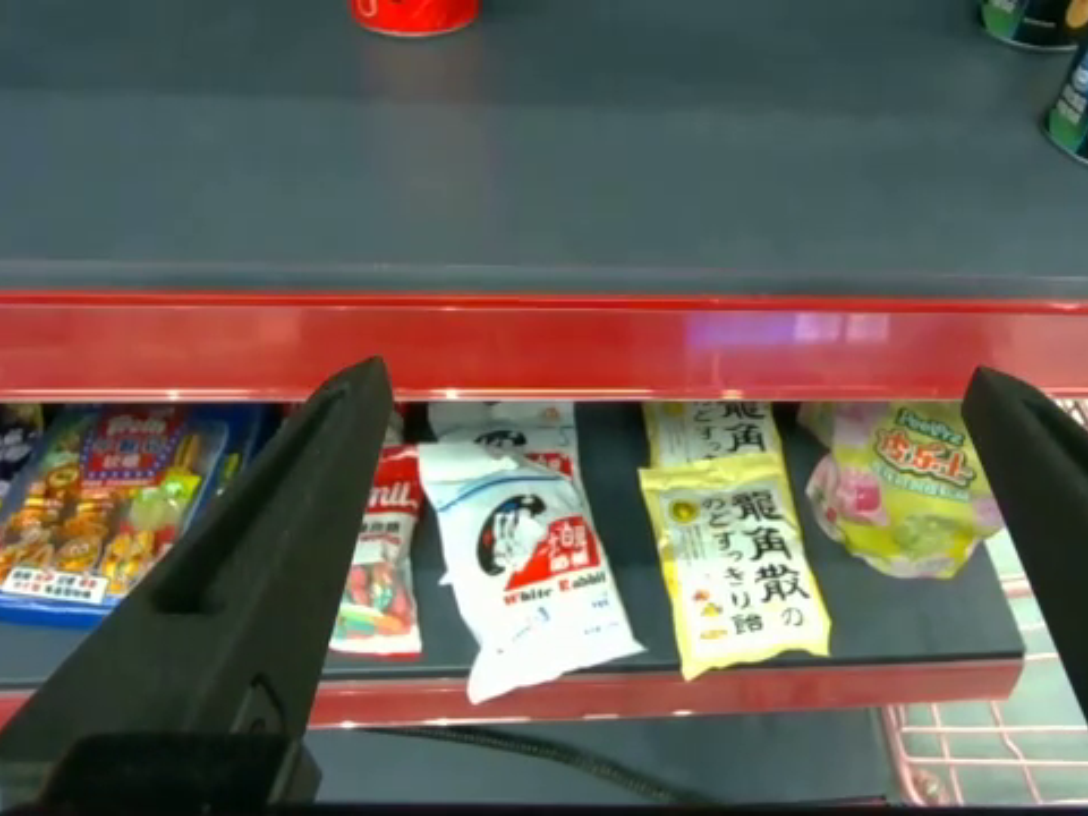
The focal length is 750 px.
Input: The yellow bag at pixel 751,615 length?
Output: About 7.0 inches
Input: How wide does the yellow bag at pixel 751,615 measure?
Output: About 4.7 inches
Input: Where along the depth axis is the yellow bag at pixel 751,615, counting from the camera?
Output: About 23.3 inches
